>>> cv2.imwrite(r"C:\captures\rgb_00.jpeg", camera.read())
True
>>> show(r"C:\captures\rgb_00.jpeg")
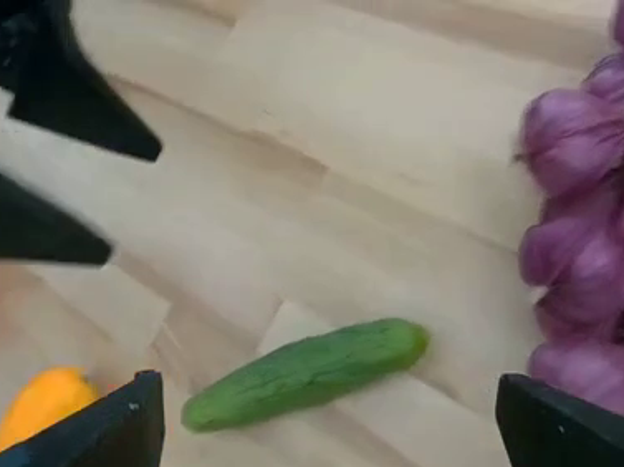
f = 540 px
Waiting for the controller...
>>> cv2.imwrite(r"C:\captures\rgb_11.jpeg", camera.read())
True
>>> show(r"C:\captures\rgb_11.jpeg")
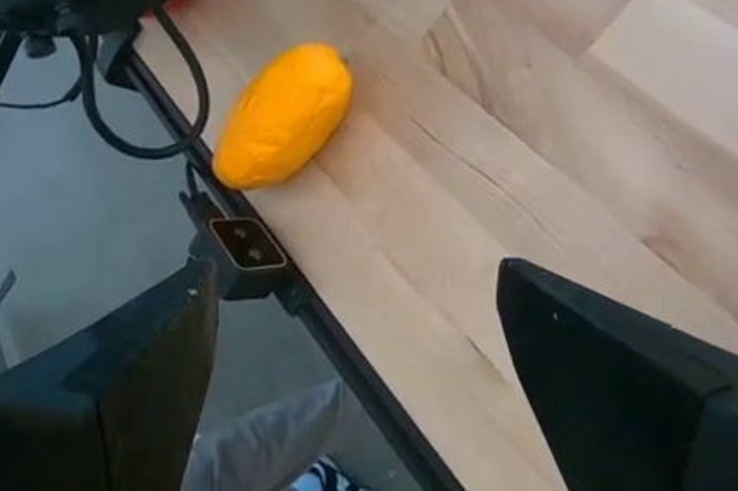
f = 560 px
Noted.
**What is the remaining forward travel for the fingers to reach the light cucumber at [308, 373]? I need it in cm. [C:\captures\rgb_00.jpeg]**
18.3

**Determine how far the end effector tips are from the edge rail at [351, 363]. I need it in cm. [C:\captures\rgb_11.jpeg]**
24.2

